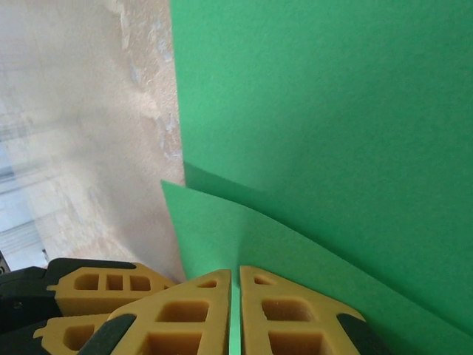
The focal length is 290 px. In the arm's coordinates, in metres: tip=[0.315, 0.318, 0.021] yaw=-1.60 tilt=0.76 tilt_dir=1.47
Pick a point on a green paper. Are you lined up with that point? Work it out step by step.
Green paper: pixel (222, 234)
Where the gripper would land if lowered vertically: (256, 266)
Offset right in the image ≈ -0.008 m
Offset up in the image ≈ 0.014 m
Image right, in the arm's axes = (cos(yaw), sin(yaw)) = (cos(-1.60), sin(-1.60)) = (-0.029, -1.000)
Image up, in the arm's axes = (-sin(yaw), cos(yaw)) = (1.000, -0.029)
Move = offset right × image right + offset up × image up = -0.008 × (-0.029, -1.000) + 0.014 × (1.000, -0.029) = (0.014, 0.008) m
Target = tip + move = (0.315, 0.318) + (0.014, 0.008) = (0.329, 0.326) m
Distance to move = √(0.014² + 0.008²) = 0.016 m
Lined up (within 0.02 m)? 0.016 < 0.02, so yes
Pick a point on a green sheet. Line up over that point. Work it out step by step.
Green sheet: pixel (326, 110)
Where the gripper would land if lowered vertically: (256, 266)
Offset right in the image ≈ 0.019 m
Offset up in the image ≈ 0.057 m
Image right, in the arm's axes = (cos(yaw), sin(yaw)) = (cos(-1.60), sin(-1.60)) = (-0.029, -1.000)
Image up, in the arm's axes = (-sin(yaw), cos(yaw)) = (1.000, -0.029)
Move = offset right × image right + offset up × image up = 0.019 × (-0.029, -1.000) + 0.057 × (1.000, -0.029) = (0.056, -0.021) m
Target = tip + move = (0.315, 0.318) + (0.056, -0.021) = (0.371, 0.297) m
Distance to move = √(0.056² + (-0.021)²) = 0.060 m
Lined up before moving (within 0.02 m)? 0.060 ≥ 0.02, so no
